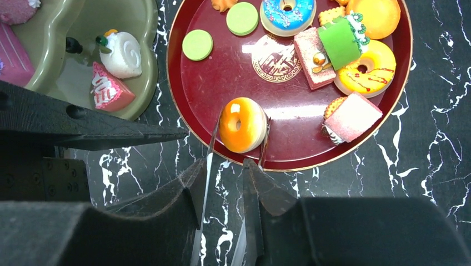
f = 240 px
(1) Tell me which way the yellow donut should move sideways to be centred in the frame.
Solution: left
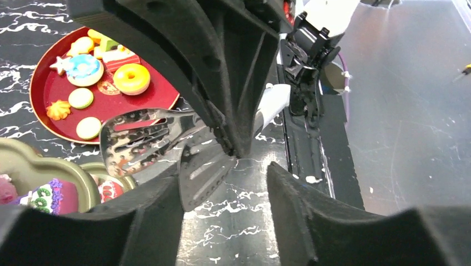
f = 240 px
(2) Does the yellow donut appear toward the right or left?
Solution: left
